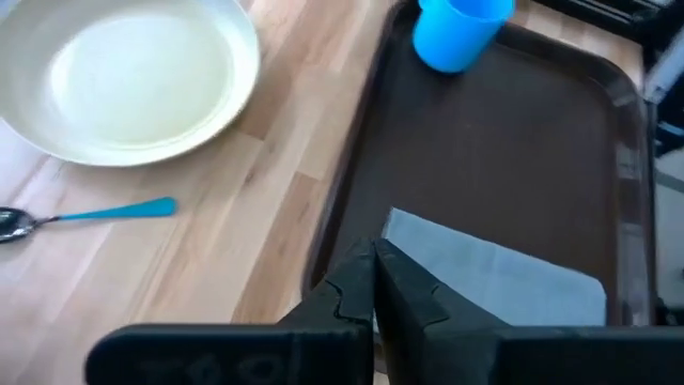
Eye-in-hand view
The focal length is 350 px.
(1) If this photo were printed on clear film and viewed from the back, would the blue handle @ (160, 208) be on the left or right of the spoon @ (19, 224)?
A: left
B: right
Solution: A
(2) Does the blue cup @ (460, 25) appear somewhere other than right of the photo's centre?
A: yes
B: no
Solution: B
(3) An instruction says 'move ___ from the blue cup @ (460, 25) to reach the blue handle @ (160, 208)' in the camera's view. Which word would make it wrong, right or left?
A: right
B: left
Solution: A
